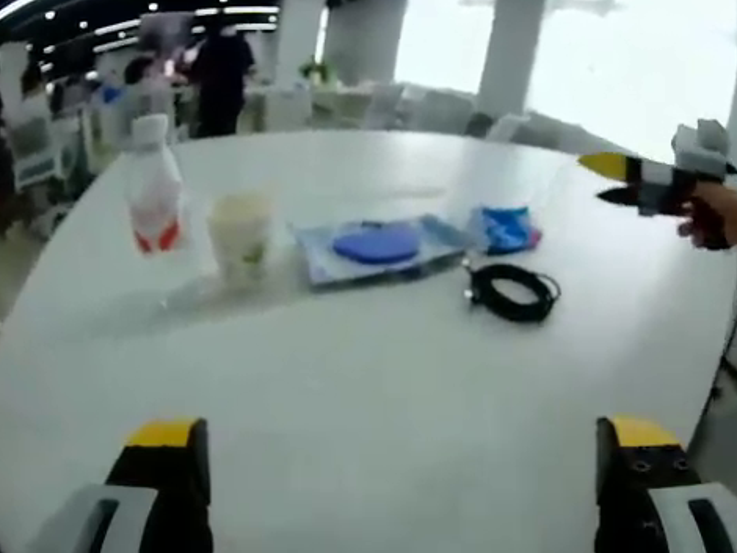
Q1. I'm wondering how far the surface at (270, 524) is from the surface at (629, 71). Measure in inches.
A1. Approximately 112.5 inches.

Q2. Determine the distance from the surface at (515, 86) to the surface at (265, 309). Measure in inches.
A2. Approximately 122.6 inches.

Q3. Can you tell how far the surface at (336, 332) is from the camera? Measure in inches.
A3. Approximately 11.2 inches.

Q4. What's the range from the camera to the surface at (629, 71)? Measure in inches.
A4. Approximately 58.9 inches.

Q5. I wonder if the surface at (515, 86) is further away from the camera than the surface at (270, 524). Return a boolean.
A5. True

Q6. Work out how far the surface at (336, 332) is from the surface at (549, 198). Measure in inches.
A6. Approximately 27.3 inches.

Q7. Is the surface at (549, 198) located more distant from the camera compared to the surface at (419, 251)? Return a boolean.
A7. True

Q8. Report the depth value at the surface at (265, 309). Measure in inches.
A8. Approximately 11.8 inches.

